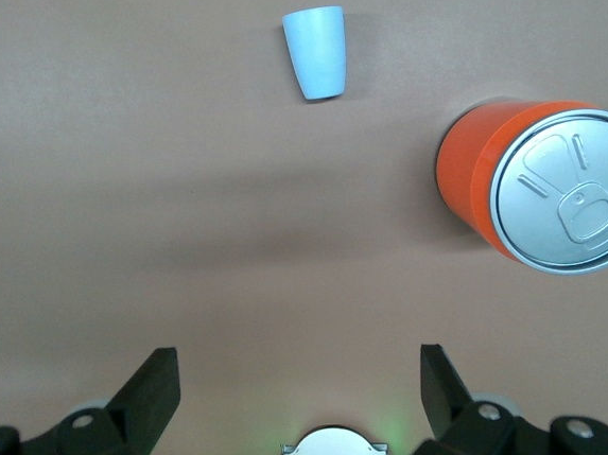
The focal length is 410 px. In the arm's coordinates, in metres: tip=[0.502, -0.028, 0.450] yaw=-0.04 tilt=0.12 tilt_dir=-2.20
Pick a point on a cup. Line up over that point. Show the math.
Cup: at (316, 51)
Going straight down, the gripper lands at: (337, 176)
Gap right in the picture ≈ -0.024 m
Gap up in the picture ≈ 0.167 m
Picture right, in the arm's axes = (cos(yaw), sin(yaw)) = (cos(-0.04), sin(-0.04)) = (0.999, -0.040)
Picture up, in the arm's axes = (-sin(yaw), cos(yaw)) = (0.040, 0.999)
Move = gap right · picture right + gap up · picture up = -0.024 · (0.999, -0.040) + 0.167 · (0.040, 0.999) = (-0.017, 0.168) m
Goal = tip + move = (0.502, -0.028) + (-0.017, 0.168) = (0.485, 0.140) m
Length of the move = √((-0.017)² + 0.168²) = 0.169 m
Lined up to begin with (within 0.02 m)? 0.169 ≥ 0.02, so no
